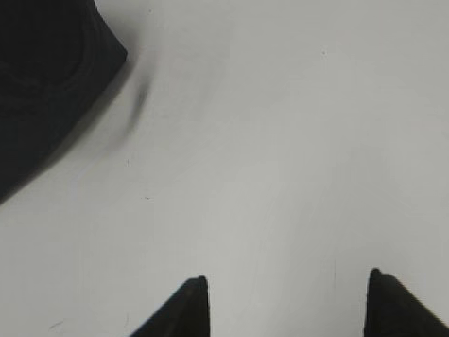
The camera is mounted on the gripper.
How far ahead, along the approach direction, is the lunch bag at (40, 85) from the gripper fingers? ~27.7 cm.
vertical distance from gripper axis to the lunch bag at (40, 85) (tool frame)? Up: 1.0 cm.
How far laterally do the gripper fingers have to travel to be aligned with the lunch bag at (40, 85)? Left: 18.7 cm.
